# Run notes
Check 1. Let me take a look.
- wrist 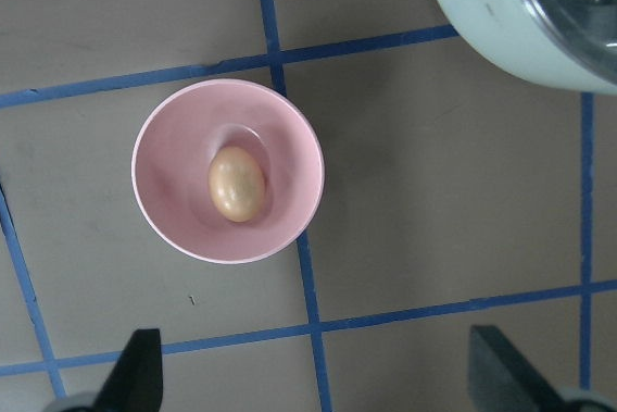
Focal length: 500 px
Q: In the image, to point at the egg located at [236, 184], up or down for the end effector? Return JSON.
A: {"estimate": "up"}
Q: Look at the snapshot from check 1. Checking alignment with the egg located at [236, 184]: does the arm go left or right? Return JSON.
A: {"estimate": "left"}
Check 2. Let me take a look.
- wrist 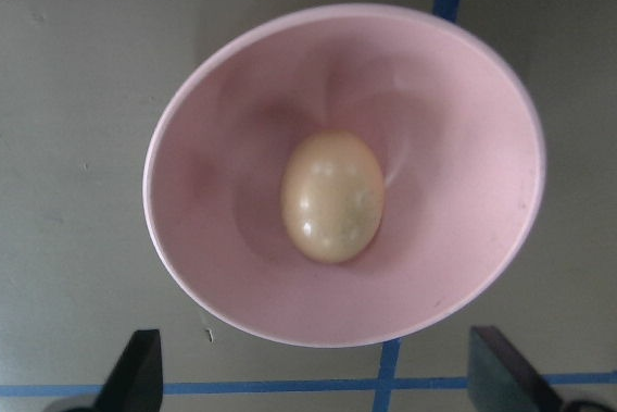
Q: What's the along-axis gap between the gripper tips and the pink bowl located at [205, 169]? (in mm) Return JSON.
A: {"estimate_mm": 44}
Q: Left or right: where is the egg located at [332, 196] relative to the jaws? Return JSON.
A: {"estimate": "right"}
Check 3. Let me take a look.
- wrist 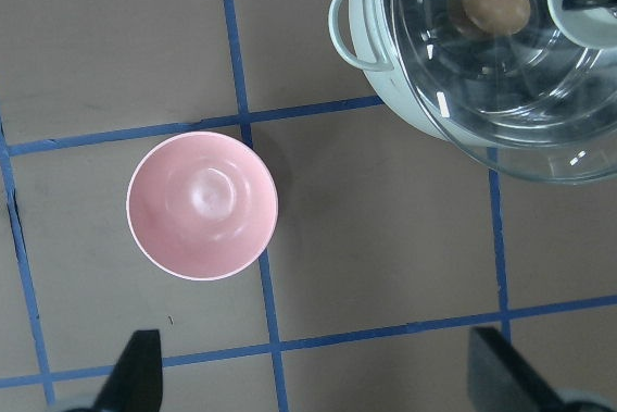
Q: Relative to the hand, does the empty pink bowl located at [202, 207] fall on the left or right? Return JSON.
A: {"estimate": "left"}
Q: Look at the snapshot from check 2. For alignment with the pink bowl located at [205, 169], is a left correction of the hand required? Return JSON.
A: {"estimate": true}
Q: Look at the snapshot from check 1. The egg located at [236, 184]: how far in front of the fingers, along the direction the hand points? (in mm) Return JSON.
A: {"estimate_mm": 215}
